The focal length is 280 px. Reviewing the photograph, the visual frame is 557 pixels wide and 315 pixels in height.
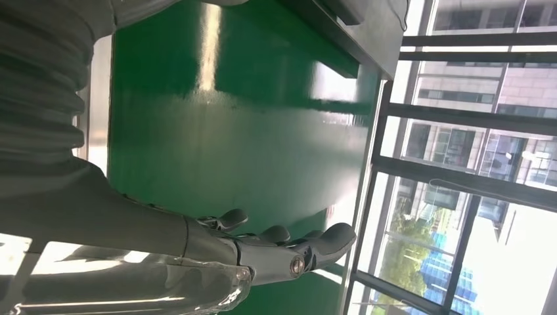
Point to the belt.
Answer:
[229,117]

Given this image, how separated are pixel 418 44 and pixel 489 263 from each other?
2.435 meters

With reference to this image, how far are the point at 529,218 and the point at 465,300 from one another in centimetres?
104.0

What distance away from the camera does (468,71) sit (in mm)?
2943

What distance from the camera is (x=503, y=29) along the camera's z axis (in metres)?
2.817

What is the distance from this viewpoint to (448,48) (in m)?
2.963

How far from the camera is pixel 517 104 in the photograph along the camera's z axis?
269.7cm

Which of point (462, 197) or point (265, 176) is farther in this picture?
point (462, 197)

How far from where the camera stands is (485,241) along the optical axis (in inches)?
112.80

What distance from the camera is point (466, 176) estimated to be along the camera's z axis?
9.234ft

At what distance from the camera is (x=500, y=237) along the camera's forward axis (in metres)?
2.799

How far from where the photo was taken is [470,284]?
2.920m

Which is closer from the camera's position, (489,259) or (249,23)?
(249,23)

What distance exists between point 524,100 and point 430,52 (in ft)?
3.284

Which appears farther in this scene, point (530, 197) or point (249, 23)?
point (530, 197)

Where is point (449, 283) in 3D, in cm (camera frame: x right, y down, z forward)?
(184.5, 131.7, 300.2)

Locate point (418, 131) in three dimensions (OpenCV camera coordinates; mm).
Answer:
(1595, -335, 3181)

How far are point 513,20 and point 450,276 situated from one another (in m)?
2.690
